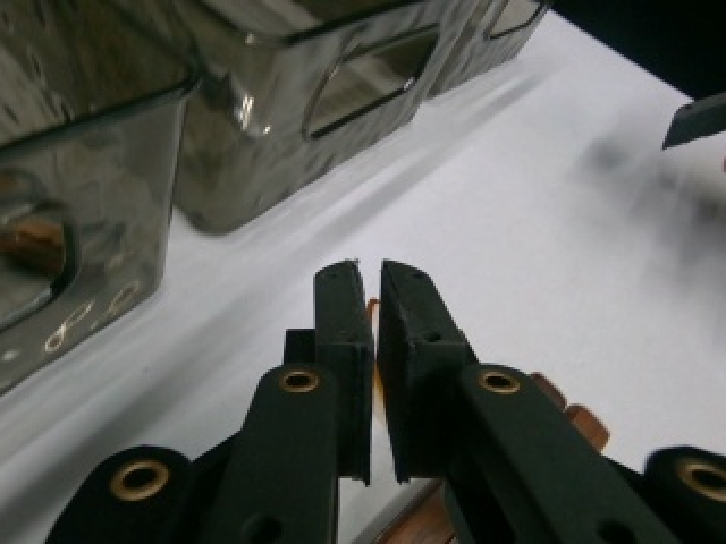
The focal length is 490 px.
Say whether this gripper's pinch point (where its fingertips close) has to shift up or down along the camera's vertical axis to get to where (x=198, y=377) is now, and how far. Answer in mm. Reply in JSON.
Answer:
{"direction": "down", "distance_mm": 25}

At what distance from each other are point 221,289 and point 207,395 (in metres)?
0.038

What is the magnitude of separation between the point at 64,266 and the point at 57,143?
0.116ft

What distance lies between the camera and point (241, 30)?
0.117 metres

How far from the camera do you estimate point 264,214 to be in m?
0.190

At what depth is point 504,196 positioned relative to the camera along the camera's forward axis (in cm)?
26.2

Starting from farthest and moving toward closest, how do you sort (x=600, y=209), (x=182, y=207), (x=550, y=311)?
1. (x=600, y=209)
2. (x=550, y=311)
3. (x=182, y=207)

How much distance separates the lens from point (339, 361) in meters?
0.078

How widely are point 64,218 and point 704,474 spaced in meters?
0.110

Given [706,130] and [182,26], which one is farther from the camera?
[706,130]

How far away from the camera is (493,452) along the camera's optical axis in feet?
0.201

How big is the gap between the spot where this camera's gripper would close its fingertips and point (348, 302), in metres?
0.022

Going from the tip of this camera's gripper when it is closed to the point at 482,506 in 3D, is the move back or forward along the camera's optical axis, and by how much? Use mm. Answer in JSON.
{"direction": "back", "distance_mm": 44}

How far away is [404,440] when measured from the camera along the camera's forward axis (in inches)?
3.22

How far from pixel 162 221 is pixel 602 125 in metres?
0.341

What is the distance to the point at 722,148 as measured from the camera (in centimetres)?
42.7

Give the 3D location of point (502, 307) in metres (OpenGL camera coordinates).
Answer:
(0.058, -0.015, -0.211)

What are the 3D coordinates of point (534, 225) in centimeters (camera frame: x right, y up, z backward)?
(8.6, 2.3, -25.6)

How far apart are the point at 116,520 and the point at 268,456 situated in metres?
0.017

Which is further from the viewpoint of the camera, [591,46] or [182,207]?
[591,46]

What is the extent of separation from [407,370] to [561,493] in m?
0.031

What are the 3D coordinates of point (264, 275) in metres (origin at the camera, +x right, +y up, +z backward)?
(-0.035, -0.001, -0.173)

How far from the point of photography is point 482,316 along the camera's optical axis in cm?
20.2

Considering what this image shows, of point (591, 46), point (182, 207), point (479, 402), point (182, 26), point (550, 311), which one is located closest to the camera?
point (479, 402)

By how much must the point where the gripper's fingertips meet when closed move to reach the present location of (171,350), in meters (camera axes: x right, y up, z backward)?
(-0.059, -0.017, -0.031)

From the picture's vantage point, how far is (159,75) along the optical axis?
10.9cm

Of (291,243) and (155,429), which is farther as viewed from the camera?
(291,243)
